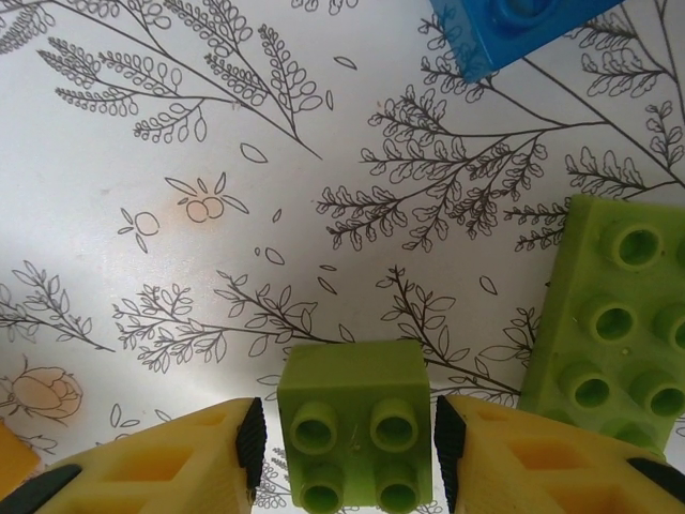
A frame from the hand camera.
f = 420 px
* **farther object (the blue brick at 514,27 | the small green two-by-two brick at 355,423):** The small green two-by-two brick
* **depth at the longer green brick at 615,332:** 3.3 in
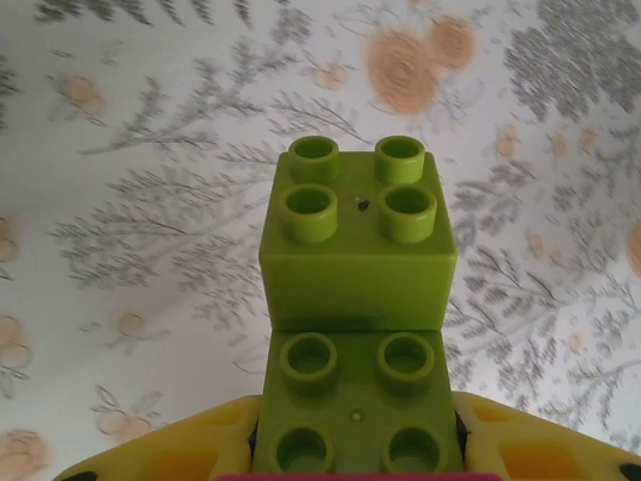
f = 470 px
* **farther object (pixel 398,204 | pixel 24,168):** Pixel 24,168
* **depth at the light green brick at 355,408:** 2.9 in
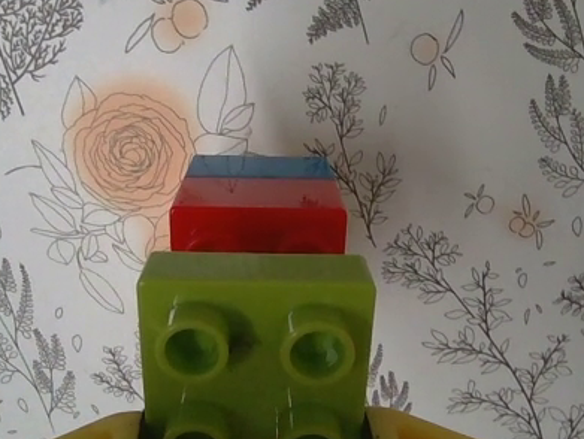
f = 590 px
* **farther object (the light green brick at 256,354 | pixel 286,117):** Pixel 286,117
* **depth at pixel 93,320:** 7.8 in
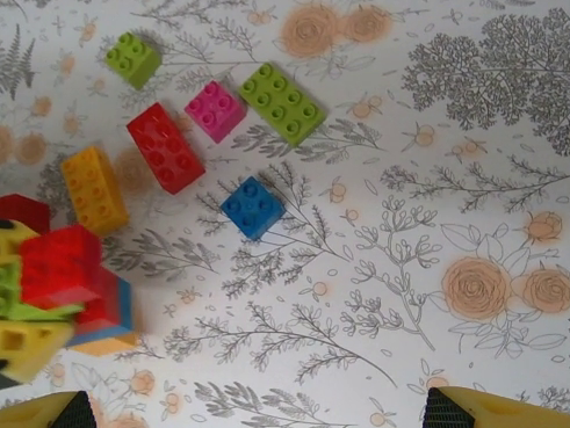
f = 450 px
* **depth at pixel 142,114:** 13.5 in
